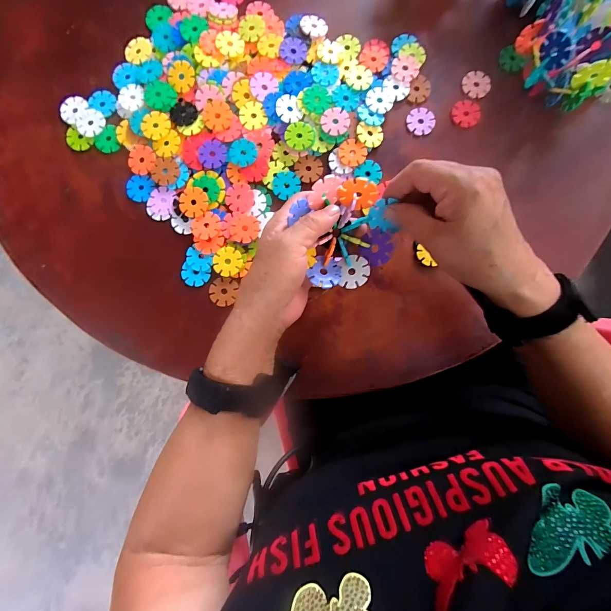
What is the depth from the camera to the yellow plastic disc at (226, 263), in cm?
33.2
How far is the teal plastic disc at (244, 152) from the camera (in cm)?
33.7
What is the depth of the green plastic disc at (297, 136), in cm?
33.9
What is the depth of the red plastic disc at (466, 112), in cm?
35.3
